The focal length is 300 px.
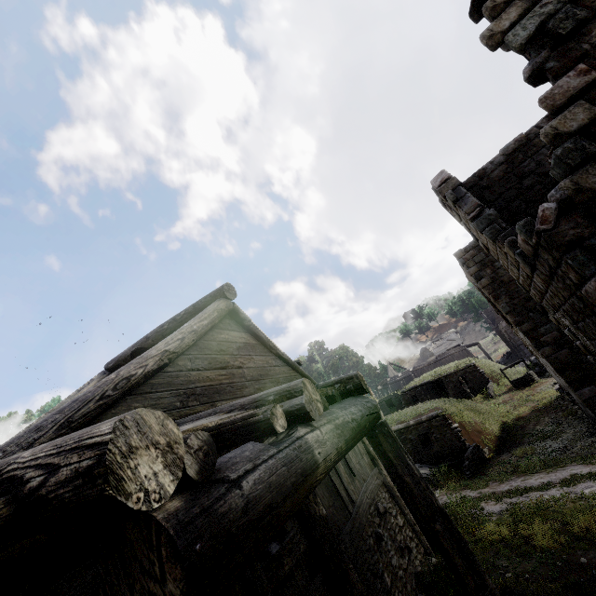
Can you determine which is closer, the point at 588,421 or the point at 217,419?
the point at 217,419

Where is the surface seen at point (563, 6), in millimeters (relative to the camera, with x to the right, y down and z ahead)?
(3872, -4252, 4340)

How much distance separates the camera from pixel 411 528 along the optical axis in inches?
344

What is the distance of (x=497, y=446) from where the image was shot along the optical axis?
1745cm

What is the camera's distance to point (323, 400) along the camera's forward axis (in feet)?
12.6

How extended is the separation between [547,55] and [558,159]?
1.69 m

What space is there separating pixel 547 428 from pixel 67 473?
23.3m

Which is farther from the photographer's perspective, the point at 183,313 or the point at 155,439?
the point at 183,313

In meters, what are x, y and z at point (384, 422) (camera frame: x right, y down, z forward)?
(1.47, 2.12, 5.07)

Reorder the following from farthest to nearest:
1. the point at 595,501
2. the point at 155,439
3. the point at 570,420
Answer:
the point at 570,420 → the point at 595,501 → the point at 155,439

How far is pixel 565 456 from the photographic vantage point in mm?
12406

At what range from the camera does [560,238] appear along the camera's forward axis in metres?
4.03

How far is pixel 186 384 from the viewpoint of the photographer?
5.04 metres

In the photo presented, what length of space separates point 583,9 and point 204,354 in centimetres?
789

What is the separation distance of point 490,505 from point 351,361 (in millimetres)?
62571

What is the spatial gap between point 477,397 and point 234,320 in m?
28.5

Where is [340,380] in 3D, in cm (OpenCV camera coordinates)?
(77, 150, 544)

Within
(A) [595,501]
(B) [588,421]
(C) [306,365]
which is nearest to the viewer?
(A) [595,501]

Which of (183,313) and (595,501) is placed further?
(595,501)

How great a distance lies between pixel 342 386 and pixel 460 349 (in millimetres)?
52575

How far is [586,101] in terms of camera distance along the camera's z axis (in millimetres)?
4059

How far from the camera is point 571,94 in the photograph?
163 inches

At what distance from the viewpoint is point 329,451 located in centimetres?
281
